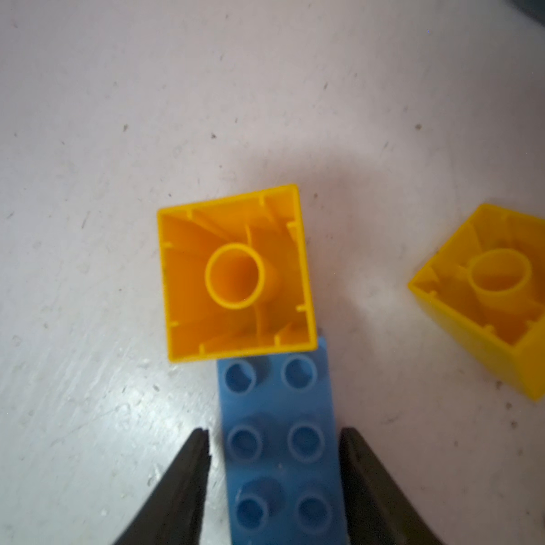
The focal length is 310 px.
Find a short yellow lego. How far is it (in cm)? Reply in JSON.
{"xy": [521, 284], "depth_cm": 7.2}
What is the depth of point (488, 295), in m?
0.075
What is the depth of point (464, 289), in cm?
8.3
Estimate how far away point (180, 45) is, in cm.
11.6
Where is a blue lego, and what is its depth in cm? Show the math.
Location: (275, 390)
Endpoints: (224, 451), (336, 440)
Size in pixels = √((336 - 224)² + (451 - 440)²) = 113 px
Physical size ≈ 3.0 cm
Distance from the camera = focal length × physical size / size in pixels = 310 × 3.0 / 113 = 8.2 cm
